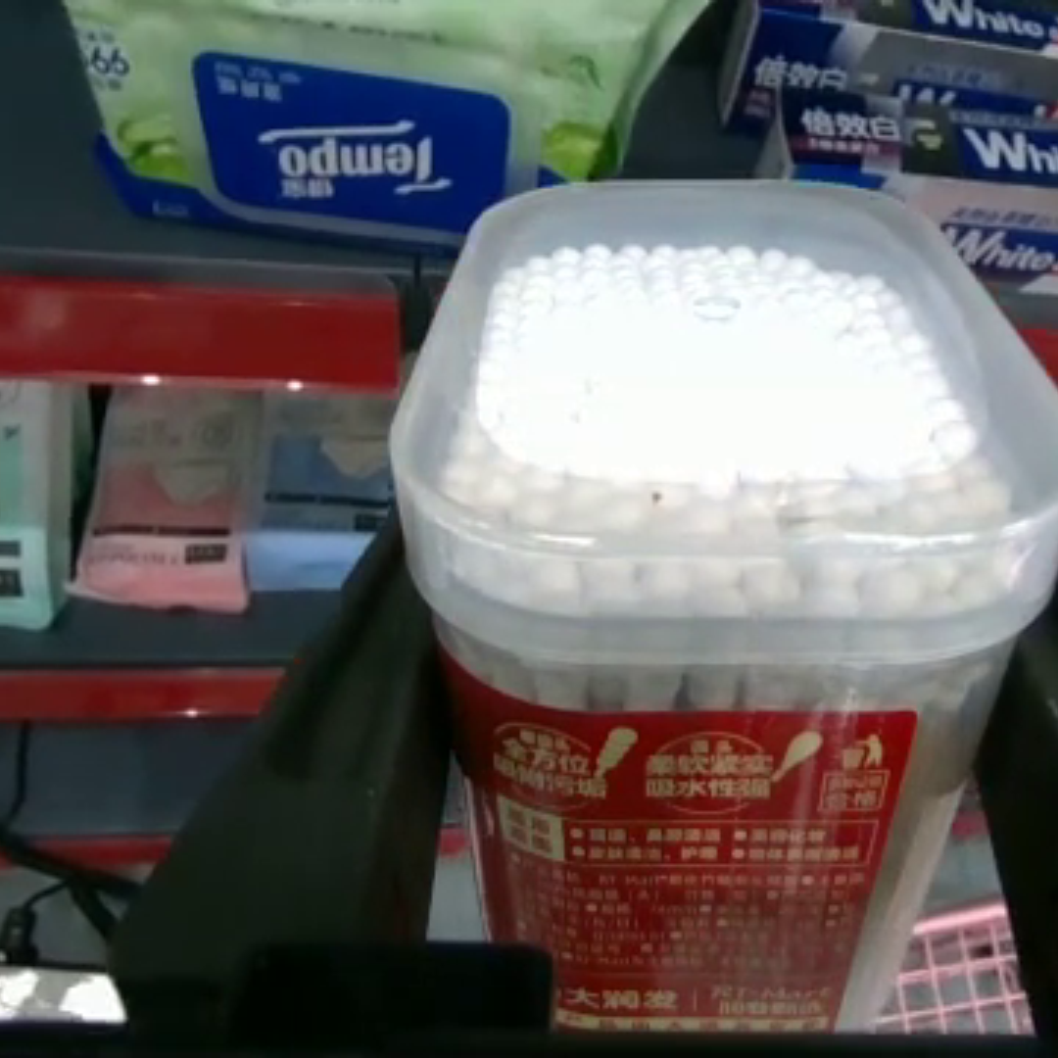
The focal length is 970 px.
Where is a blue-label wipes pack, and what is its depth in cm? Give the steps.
Pixel: (345, 119)
Endpoints: (107, 123), (630, 123)
Size in pixels = 630 - 107 = 523 px
Actual size ≈ 16.9 cm
Distance from the camera = focal length · actual size / size in pixels = 970 · 16.9 / 523 = 31.3 cm
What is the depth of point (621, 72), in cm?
29.8
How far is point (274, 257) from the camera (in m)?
0.346
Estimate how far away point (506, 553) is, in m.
0.085
